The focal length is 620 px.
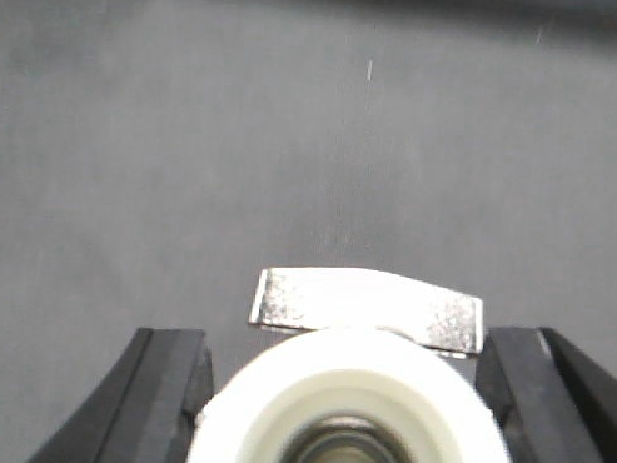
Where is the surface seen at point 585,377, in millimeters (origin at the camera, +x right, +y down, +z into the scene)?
(43, 23, 96)

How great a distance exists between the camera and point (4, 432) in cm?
46.0

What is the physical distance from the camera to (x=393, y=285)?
13.4 cm

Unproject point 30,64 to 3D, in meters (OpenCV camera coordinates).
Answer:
(-0.293, -0.178, 0.672)

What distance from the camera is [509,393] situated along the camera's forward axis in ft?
0.323

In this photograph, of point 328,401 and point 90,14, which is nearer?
point 328,401

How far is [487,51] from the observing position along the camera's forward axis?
0.716m

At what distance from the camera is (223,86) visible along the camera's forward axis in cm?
66.8

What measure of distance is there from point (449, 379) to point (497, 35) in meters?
0.717

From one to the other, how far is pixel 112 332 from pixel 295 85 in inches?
12.76

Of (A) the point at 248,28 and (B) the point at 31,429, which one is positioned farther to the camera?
(A) the point at 248,28

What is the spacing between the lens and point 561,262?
55.9cm

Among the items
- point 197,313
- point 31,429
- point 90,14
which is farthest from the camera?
point 90,14

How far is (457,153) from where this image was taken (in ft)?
2.064

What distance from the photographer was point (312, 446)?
9.8 cm

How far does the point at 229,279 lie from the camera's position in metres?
0.537

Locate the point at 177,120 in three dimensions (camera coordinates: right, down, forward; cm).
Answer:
(-13.4, -11.3, 63.8)

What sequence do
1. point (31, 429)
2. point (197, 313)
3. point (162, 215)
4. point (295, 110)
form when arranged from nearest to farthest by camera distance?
point (31, 429), point (197, 313), point (162, 215), point (295, 110)

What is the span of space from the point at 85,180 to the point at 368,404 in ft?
1.770

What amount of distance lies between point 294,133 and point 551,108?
0.286m

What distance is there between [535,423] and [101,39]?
0.705 meters

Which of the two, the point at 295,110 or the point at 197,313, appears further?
the point at 295,110

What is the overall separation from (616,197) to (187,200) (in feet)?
1.375
